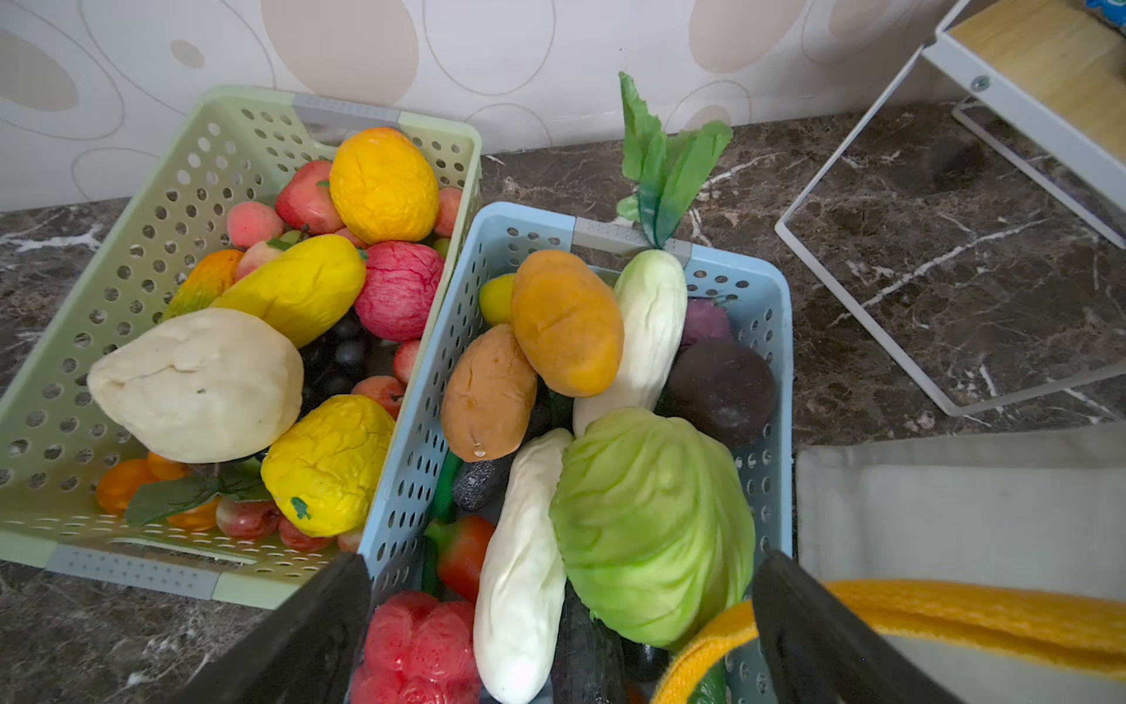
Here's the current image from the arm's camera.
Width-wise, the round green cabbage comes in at 8.3 centimetres.
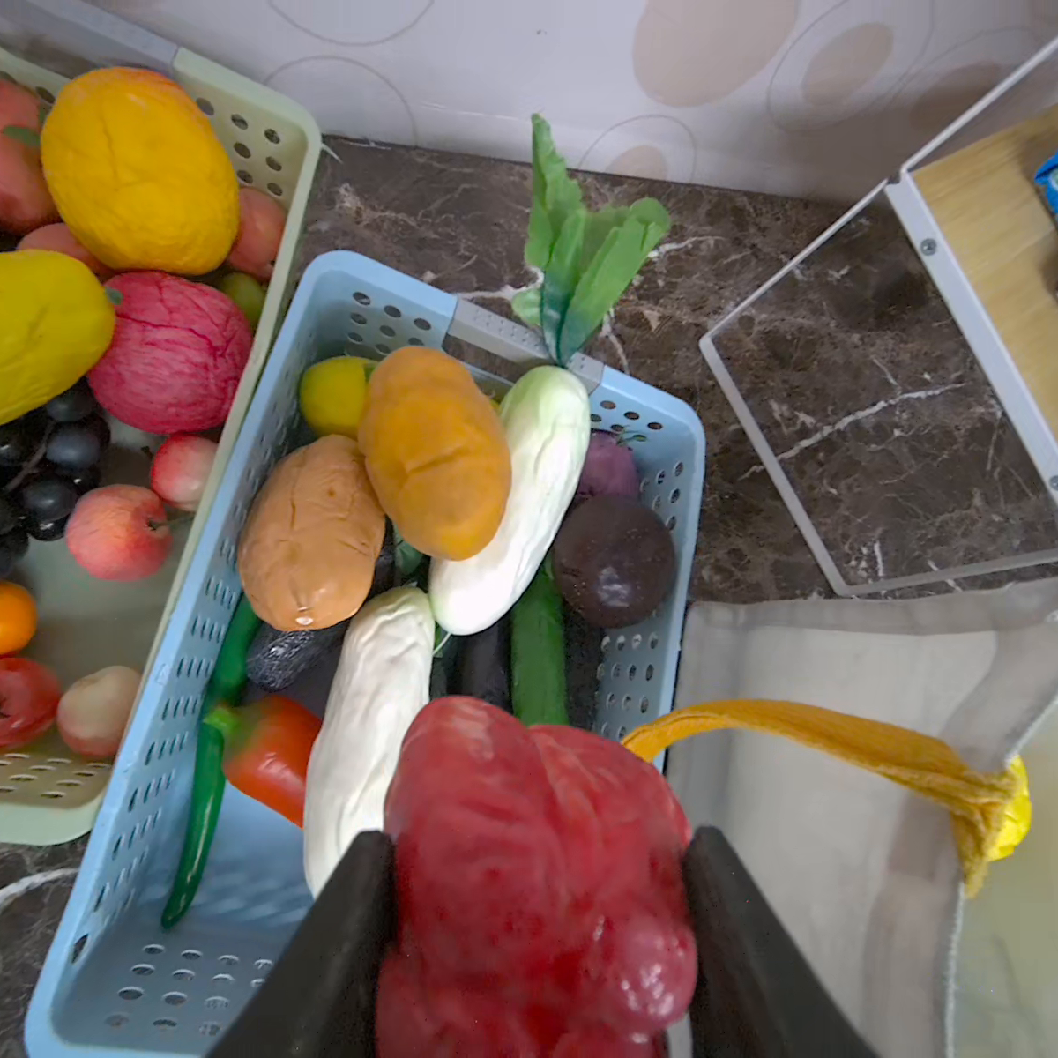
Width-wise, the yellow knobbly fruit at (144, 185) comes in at 6.9 centimetres.
